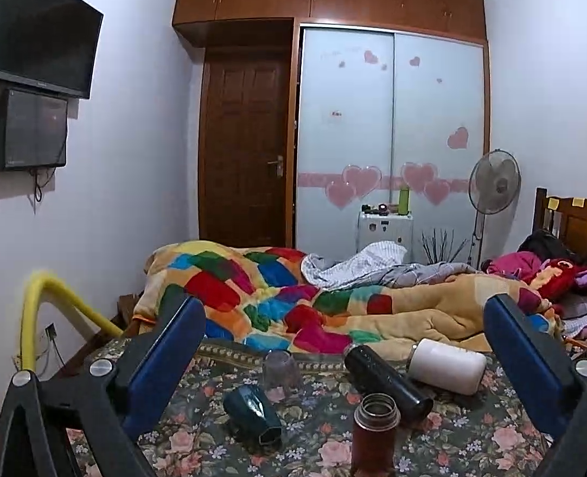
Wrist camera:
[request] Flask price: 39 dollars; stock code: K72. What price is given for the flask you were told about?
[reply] The flask's price is 39 dollars.
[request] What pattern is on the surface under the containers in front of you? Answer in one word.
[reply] Floral
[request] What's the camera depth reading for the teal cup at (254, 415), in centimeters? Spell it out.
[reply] Forty-five centimetres
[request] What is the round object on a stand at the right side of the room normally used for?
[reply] It is normally used to blow air around and cool the room.
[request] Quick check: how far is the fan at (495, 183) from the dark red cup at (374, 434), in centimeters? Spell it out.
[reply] One hundred ninety-one centimetres
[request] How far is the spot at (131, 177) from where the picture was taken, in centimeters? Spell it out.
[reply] One hundred ninety-seven centimetres
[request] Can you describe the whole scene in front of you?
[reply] I see a room with several cups and bottle-like containers on a floral surface close to me. Behind them is a bright multicoloured quilt, and further back are a brown door and a pale wardrobe with pink hearts. There are dark screens on the left wall and a standing fan on the right.
